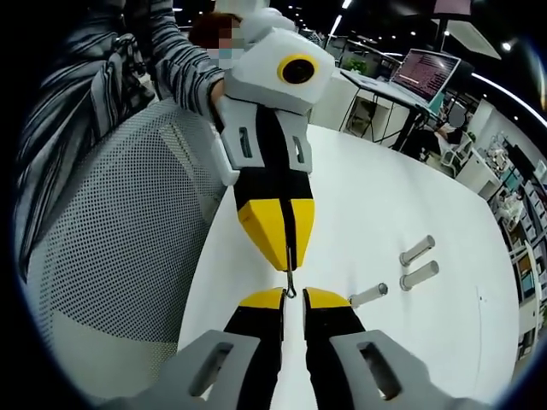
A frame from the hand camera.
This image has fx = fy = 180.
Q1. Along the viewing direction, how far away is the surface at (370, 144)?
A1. About 46.2 cm from the camera.

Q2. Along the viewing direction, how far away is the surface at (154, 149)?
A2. About 17.0 cm from the camera.

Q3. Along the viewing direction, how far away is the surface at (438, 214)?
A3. About 33.0 cm from the camera.

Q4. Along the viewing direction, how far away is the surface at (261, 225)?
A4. About 10.3 cm from the camera.

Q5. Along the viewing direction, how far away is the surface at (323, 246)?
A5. About 23.8 cm from the camera.

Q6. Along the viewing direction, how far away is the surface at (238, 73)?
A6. About 9.4 cm from the camera.

